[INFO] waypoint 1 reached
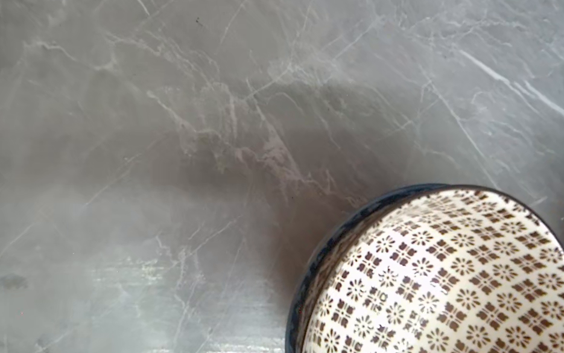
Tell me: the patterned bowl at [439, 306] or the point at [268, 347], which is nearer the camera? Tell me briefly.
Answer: Closer: the patterned bowl at [439, 306]
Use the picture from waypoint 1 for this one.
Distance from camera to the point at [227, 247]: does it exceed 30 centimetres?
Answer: nope
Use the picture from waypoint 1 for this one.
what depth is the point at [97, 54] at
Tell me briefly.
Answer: 19.4 centimetres from the camera.
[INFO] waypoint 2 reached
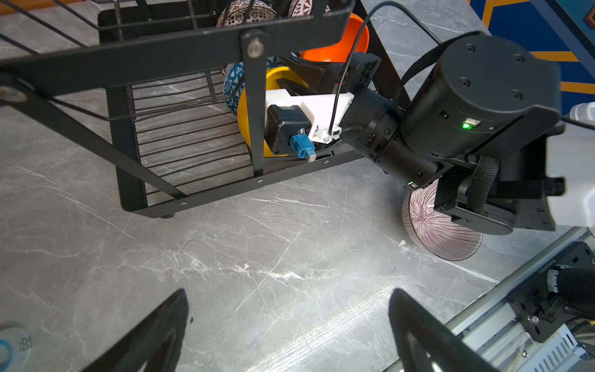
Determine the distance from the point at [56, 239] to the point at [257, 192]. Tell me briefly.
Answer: It's about 26.3 centimetres.
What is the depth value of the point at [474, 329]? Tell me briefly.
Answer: It's roughly 31.2 centimetres from the lens.
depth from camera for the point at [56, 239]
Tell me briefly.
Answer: Roughly 26.9 centimetres from the viewpoint.
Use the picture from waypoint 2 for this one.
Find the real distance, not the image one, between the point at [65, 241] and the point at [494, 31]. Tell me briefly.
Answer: Roughly 99.0 centimetres in a straight line.
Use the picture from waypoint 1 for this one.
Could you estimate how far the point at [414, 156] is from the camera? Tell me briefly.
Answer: Around 21.7 centimetres.
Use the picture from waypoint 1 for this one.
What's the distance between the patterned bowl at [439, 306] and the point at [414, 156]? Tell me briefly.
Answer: Close to 7.3 centimetres.
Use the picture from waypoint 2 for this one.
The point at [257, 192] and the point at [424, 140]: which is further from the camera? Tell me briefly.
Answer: The point at [257, 192], by depth.
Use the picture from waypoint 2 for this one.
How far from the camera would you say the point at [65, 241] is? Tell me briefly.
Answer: I'd say 27.0 centimetres.
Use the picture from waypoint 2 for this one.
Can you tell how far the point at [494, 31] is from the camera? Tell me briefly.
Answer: Maybe 55.5 centimetres.
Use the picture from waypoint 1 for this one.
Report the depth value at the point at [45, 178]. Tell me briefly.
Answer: Close to 19.3 centimetres.
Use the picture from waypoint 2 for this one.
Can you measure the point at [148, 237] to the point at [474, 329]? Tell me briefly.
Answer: It comes to 49.0 centimetres.
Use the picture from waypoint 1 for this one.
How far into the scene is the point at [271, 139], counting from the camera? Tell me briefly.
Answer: I'd estimate 20.7 centimetres.
